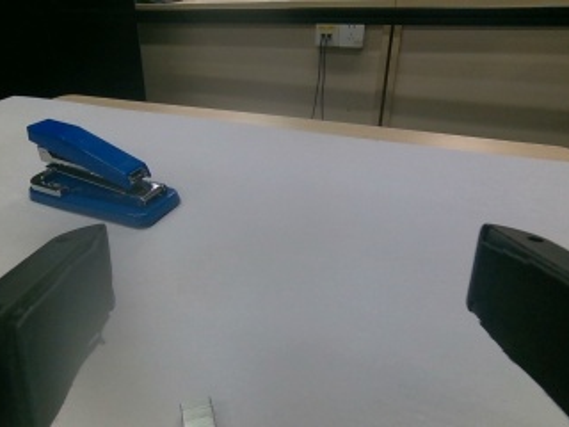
Question: I want the depth gap: how far behind the stapler at pixel (100, 177) is the spot at pixel (495, 105)?
Answer: About 108.9 cm further away.

Question: I want the depth gap: how far behind the spot at pixel (418, 223) is the spot at pixel (345, 86)?
Answer: About 119.9 cm further away.

Question: Quick sanity check: the spot at pixel (132, 25) more than 70 cm out from the camera? Reply YES or NO.
Answer: YES.

Question: Give me the depth of the spot at pixel (136, 201).
Answer: The spot at pixel (136, 201) sits about 28.1 cm away.

Question: distance camera the spot at pixel (370, 63)
Answer: 142.3 cm, roughly.

Question: Need depth of the spot at pixel (70, 214) from the camera.
Answer: The depth is 29.5 cm.

